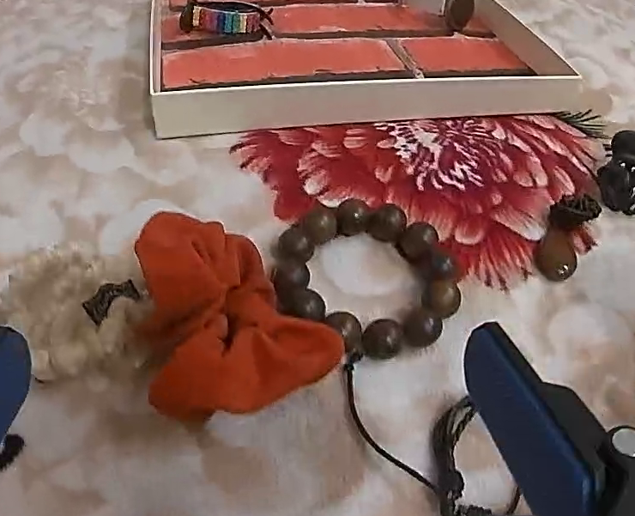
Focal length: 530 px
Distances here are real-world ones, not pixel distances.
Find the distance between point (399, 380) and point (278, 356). around 6.8cm
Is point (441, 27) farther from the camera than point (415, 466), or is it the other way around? point (441, 27)
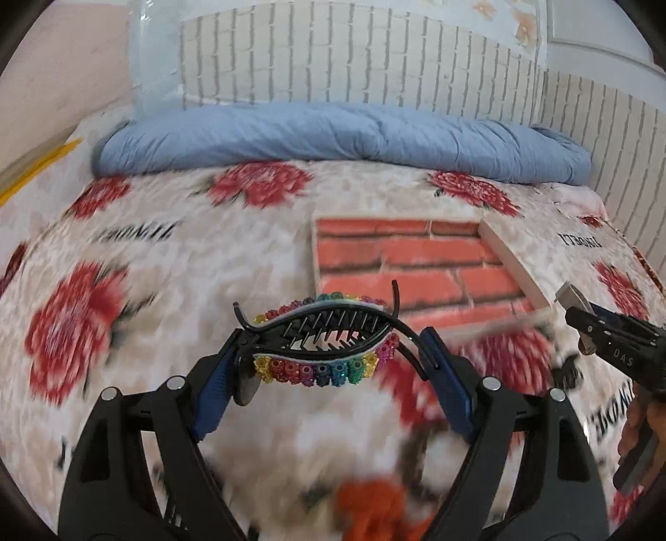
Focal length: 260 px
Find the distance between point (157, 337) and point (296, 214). around 31.5cm
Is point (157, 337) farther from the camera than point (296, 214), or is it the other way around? point (296, 214)
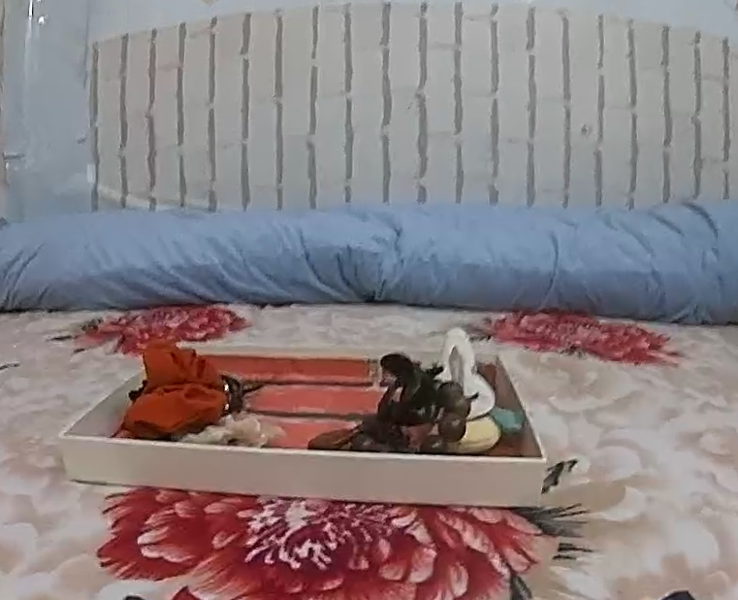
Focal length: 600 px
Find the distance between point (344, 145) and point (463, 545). around 114.0cm
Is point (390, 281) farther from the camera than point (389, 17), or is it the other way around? point (389, 17)
